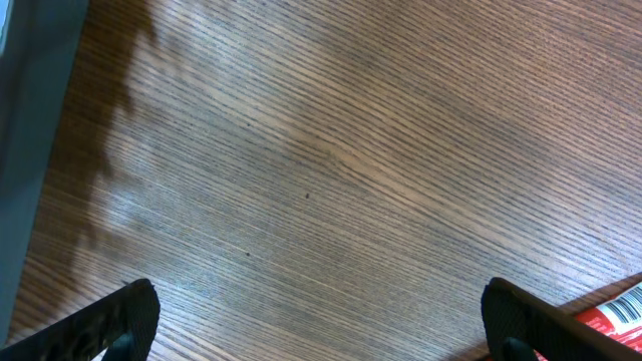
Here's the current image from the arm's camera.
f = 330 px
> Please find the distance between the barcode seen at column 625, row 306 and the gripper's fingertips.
163 mm
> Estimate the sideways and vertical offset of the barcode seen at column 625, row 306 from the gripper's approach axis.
right 148 mm, down 52 mm
